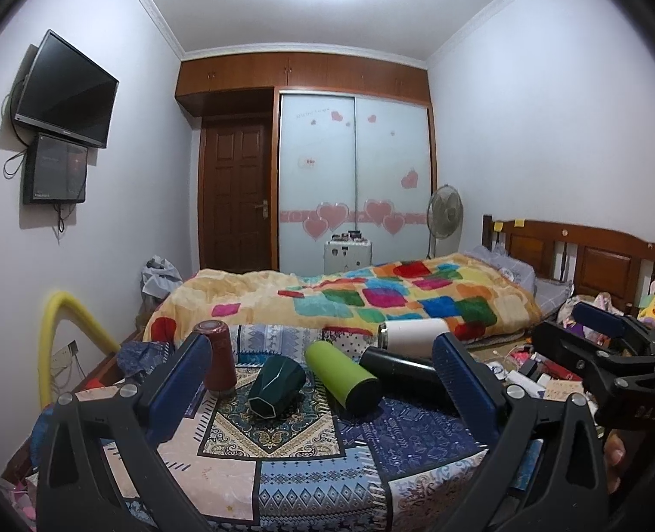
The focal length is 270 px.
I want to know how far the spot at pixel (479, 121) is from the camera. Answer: 155.8 centimetres
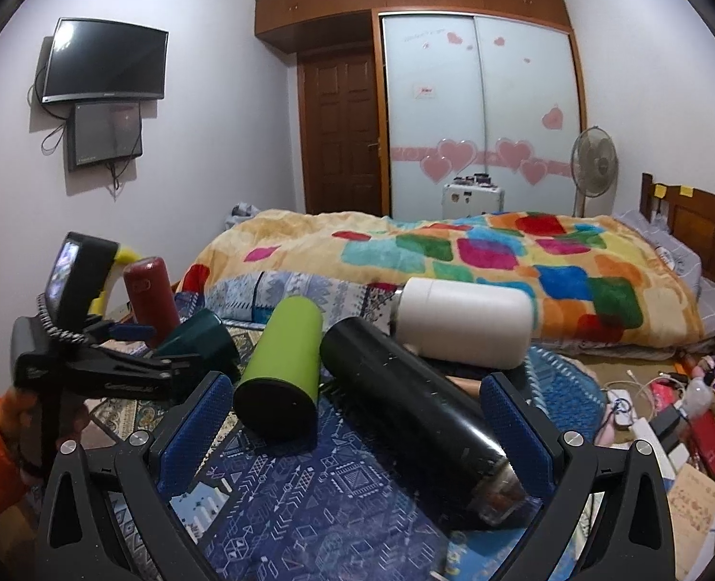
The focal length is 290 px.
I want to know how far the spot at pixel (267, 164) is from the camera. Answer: 226.0 centimetres
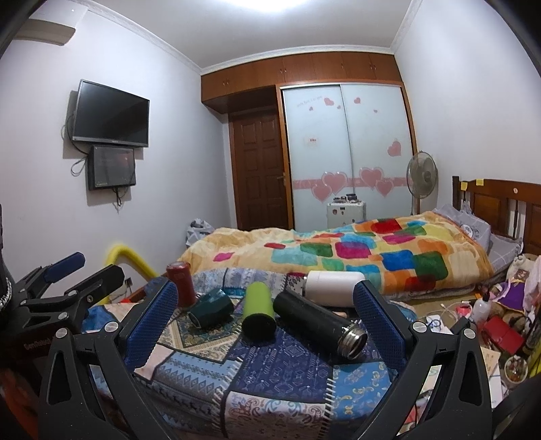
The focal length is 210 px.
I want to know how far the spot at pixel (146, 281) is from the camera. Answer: 146.3 centimetres
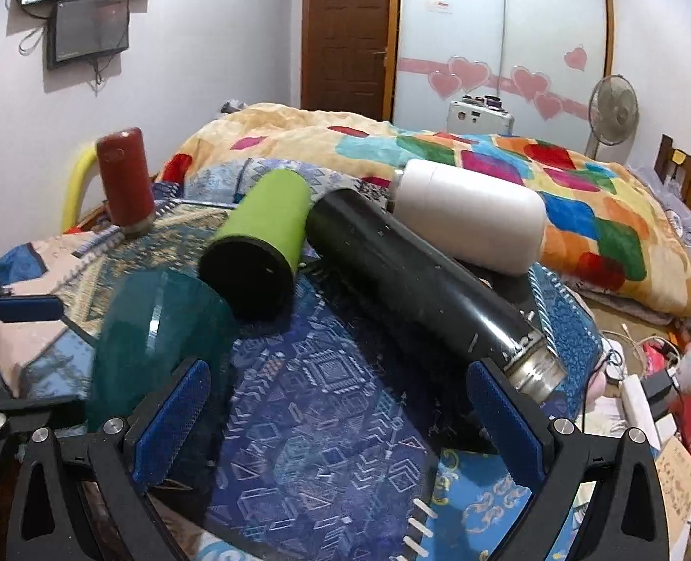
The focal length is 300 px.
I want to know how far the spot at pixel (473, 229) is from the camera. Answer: 22.8 centimetres
